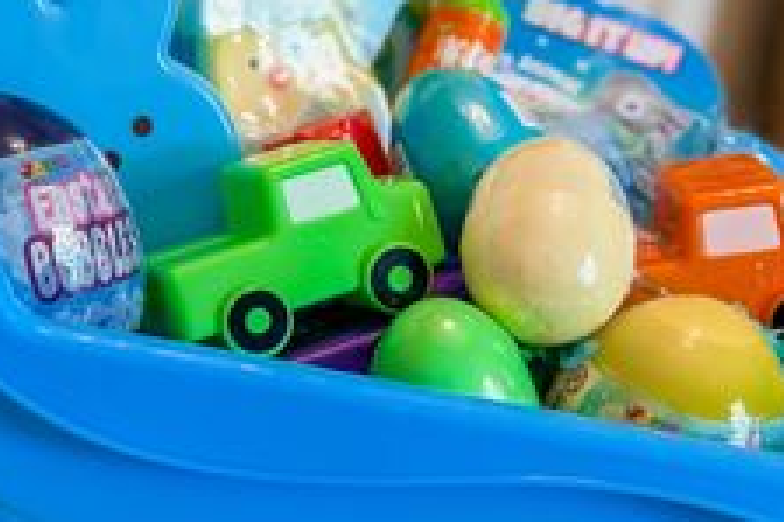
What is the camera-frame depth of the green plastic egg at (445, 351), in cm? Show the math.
Edges: (373, 357), (538, 394)
Real size across the view ~ 3.8 cm
Size in pixels = sqrt((538 - 373)**2 + (394 - 357)**2) = 169 px
Focal length ~ 1980 px
Distance from the camera = focal length * real size / size in pixels = 1980 * 3.8 / 169 = 44.5 cm
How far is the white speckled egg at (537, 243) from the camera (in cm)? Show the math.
Edges: (545, 136), (545, 350)
Real size across the view ~ 5.0 cm
Size in pixels = 350 - 136 = 214 px
Distance from the camera = focal length * real size / size in pixels = 1980 * 5.0 / 214 = 46.3 cm
